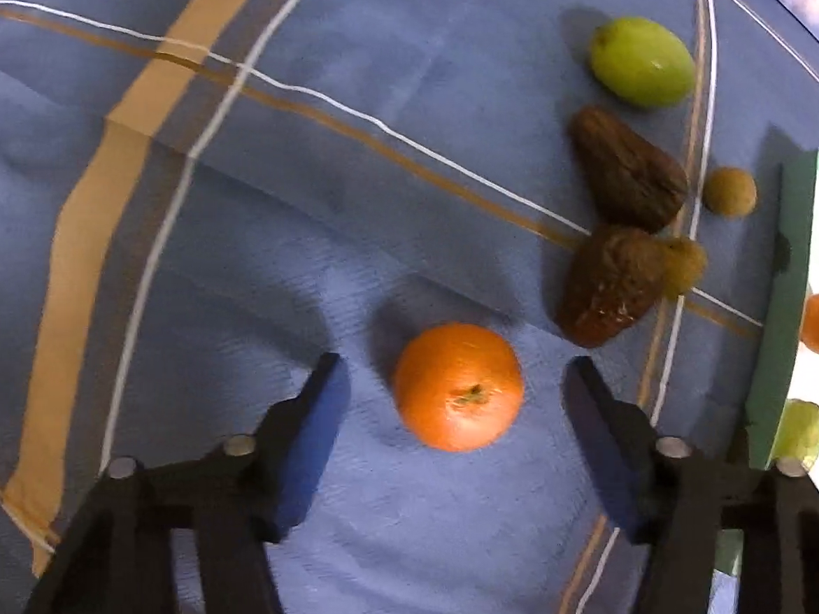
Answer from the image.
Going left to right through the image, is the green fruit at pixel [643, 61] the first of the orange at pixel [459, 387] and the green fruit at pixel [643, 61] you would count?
No.
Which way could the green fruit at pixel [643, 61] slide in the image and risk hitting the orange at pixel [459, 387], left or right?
Left.
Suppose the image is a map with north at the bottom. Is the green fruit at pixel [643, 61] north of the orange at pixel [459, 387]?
No.
